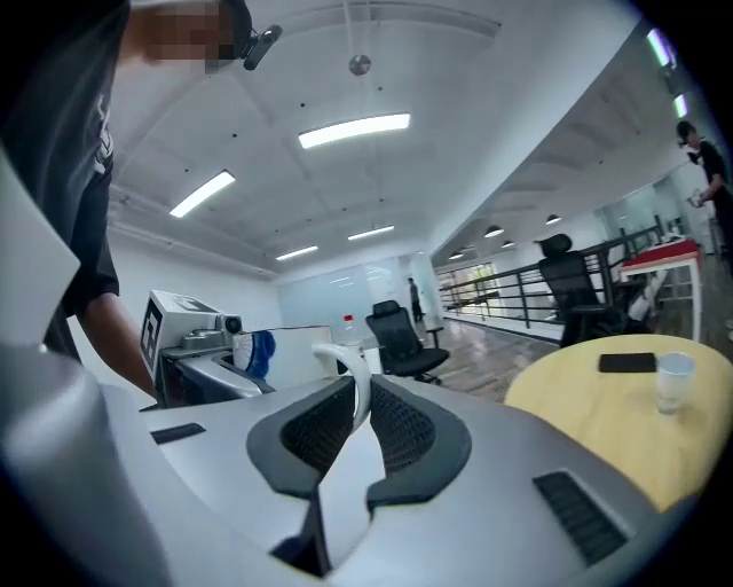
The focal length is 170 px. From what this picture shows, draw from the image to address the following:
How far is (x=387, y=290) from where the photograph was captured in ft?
17.961

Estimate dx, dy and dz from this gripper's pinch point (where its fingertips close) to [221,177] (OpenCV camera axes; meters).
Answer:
(-1.738, -1.440, 1.436)

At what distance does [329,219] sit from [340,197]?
993 mm

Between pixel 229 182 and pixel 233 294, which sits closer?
pixel 229 182

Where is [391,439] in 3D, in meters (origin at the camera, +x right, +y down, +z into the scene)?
(0.015, 0.081, 0.076)

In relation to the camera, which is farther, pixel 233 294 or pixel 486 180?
pixel 233 294

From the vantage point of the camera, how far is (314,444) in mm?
65

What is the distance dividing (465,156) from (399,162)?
4.740 ft

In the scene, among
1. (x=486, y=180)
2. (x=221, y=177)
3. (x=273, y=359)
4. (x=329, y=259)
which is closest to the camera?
(x=273, y=359)

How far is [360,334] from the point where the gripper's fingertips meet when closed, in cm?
545.3

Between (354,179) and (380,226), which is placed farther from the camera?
(380,226)

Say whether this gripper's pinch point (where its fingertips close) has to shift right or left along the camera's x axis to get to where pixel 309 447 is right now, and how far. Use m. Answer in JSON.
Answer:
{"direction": "left", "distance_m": 0.018}

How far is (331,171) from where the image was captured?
3.162 m

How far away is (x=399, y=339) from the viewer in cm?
182.5

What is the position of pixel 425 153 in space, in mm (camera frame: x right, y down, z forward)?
(1306, -2868, 2959)

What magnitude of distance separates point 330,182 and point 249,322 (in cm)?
430.0

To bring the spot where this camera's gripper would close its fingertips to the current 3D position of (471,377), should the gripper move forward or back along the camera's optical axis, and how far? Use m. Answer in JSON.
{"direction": "forward", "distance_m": 1.447}

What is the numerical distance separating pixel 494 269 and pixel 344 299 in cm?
465.7

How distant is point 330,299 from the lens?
220.72 inches

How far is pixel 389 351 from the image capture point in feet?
5.741

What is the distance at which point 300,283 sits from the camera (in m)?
5.804

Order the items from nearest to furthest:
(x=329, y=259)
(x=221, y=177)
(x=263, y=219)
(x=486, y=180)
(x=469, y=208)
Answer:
(x=221, y=177)
(x=486, y=180)
(x=469, y=208)
(x=263, y=219)
(x=329, y=259)

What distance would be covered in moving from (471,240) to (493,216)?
96.2 centimetres

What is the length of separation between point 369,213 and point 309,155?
2758 mm

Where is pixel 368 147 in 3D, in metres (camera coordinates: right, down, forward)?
(0.094, -2.674, 2.710)

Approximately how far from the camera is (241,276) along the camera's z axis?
14.696 ft

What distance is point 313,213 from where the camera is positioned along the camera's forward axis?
449.1cm
